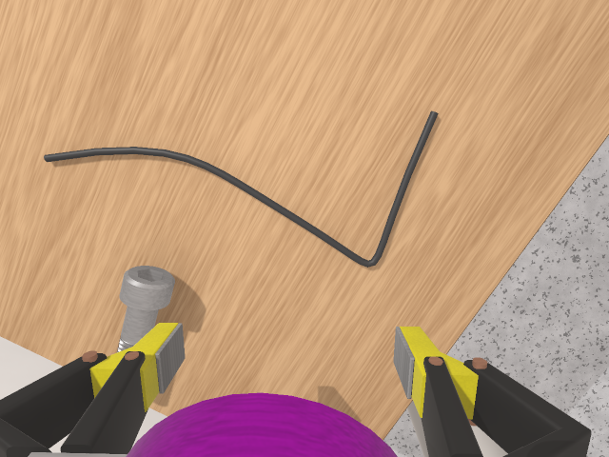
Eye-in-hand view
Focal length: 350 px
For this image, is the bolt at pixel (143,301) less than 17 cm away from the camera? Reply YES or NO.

NO

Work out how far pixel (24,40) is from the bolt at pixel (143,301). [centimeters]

About 17.3 cm

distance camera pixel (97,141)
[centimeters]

About 22.1 cm

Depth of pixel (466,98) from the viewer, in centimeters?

About 20.8 cm

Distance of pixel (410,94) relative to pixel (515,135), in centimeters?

About 6.9 cm

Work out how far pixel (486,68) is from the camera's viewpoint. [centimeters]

About 20.4 cm

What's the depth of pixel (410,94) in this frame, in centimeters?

About 20.9 cm

